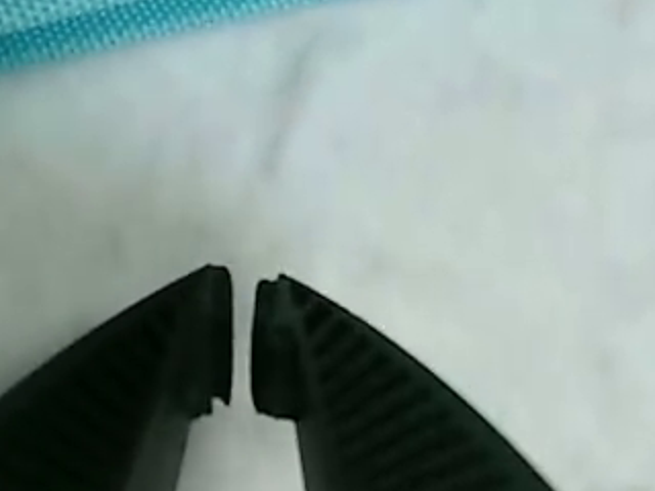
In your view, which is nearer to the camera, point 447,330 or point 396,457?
point 396,457

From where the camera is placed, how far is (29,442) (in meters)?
0.098

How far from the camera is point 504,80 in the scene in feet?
0.499

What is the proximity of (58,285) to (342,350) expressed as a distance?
0.172ft

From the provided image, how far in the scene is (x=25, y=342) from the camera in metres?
0.143

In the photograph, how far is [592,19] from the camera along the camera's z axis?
154 mm

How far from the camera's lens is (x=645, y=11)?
0.155 meters

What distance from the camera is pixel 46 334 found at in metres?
0.143

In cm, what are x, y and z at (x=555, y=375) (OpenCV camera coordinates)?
(3.6, 2.0, 14.8)

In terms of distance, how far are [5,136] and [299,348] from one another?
6.3 centimetres

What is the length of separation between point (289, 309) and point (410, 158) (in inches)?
1.52

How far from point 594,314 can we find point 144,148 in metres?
0.077

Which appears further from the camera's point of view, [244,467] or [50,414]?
[244,467]

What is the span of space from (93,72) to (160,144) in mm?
16

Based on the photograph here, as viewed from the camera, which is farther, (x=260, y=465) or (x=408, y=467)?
(x=260, y=465)

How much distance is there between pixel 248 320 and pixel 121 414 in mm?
44

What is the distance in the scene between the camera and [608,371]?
0.149m

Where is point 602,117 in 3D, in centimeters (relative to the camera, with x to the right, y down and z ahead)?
(4.5, -2.1, 15.3)

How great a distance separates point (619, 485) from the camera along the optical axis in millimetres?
147

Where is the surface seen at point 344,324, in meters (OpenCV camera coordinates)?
(0.002, 0.010, 0.122)

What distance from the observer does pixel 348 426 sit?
10.3 cm
